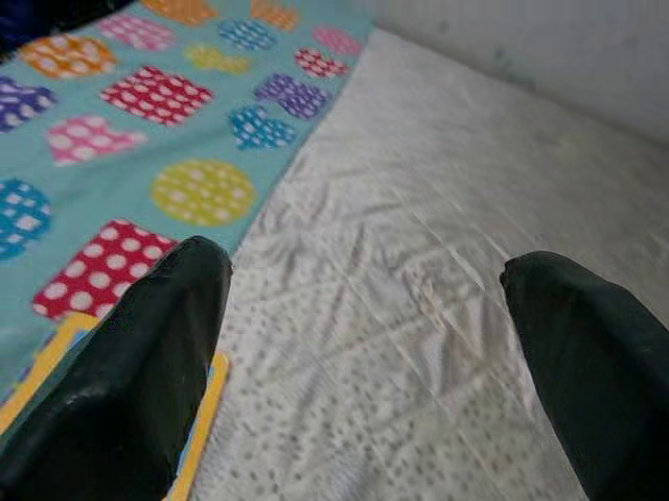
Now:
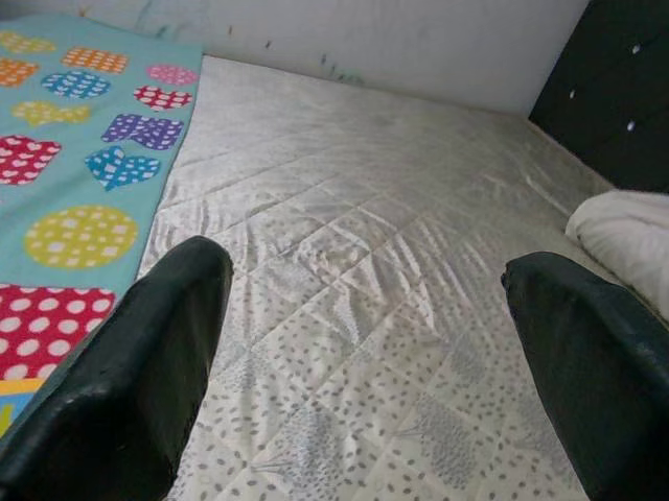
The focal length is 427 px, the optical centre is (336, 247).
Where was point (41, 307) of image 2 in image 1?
[146, 253]
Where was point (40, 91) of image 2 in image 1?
[213, 36]
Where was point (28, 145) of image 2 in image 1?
[186, 88]
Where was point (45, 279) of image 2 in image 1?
[158, 226]
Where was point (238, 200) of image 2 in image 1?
[360, 192]
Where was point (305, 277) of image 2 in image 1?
[403, 299]
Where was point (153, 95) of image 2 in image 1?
[312, 60]
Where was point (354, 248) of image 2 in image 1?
[467, 283]
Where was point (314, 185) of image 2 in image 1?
[444, 196]
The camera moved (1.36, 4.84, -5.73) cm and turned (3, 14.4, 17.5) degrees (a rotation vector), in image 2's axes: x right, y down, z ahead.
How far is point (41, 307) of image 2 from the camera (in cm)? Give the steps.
In image 1: (146, 253)
Lens distortion: small
With the camera's turn undone = (146, 253) rotated by (-3, -14.4, -17.5) degrees = (15, 363)
Parallax in y = 363 - 307 = 56 px
Pixels from centre = 363 - 247 = 116 px
Depth = (focal length × move down - pixels from centre × move ahead) / parallax = (427 × 4.84 - 116 × (-5.73)) / 56 = (2066.68 - (-664.68)) / 56 = 2731.36 / 56 = 48.8 cm
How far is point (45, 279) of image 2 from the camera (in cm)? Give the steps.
In image 1: (158, 226)
Lens distortion: small
With the camera's turn undone = (158, 226) rotated by (-3, -14.4, -17.5) degrees = (21, 328)
Parallax in y = 328 - 279 = 49 px
Pixels from centre = 328 - 247 = 81 px
Depth = (focal length × move down - pixels from centre × move ahead) / parallax = (427 × 4.84 - 81 × (-5.73)) / 49 = (2066.68 - (-464.13)) / 49 = 2530.81 / 49 = 51.6 cm
